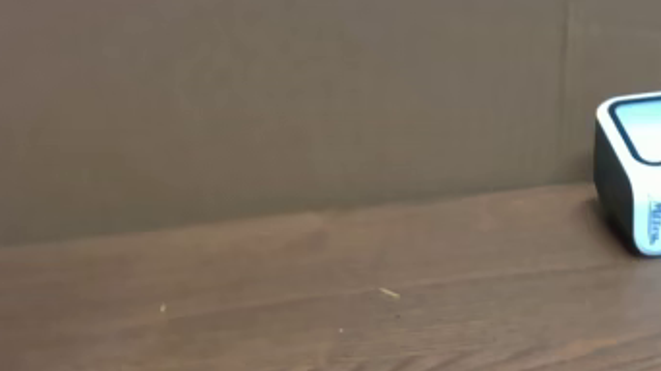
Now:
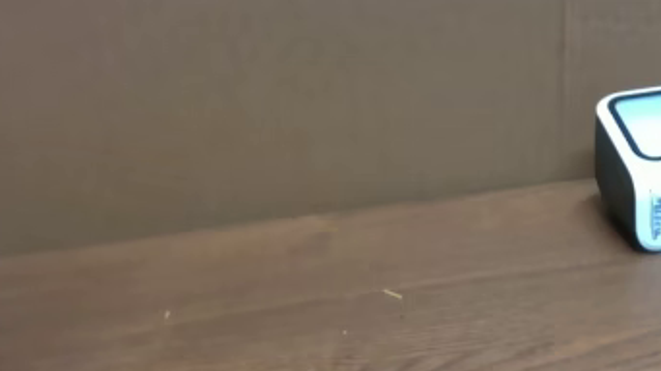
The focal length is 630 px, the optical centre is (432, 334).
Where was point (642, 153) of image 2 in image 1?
[641, 158]
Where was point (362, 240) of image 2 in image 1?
[359, 238]
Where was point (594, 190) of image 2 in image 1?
[592, 193]
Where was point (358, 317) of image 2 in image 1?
[354, 315]
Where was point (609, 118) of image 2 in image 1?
[609, 123]
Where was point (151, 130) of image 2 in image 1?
[150, 123]
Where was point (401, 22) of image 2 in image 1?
[403, 21]
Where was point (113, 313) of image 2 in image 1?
[107, 306]
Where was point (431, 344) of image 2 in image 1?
[427, 344]
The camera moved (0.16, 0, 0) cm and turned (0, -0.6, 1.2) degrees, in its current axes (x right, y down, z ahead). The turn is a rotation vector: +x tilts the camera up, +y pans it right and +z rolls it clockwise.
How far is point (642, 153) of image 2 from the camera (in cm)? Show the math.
In image 1: (641, 158)
Lens distortion: small
Without the rotation = (641, 158) rotated by (0, 0.6, -1.2) degrees = (645, 153)
Parallax in x = 645 − 642 = 3 px, too small to triangulate
Depth ≈ 46.4 cm
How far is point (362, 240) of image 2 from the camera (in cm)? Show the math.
In image 1: (359, 238)
Lens distortion: small
Without the rotation = (359, 238) rotated by (0, 0.6, -1.2) degrees = (364, 240)
Parallax in x = 364 − 362 = 2 px, too small to triangulate
Depth ≈ 54.6 cm
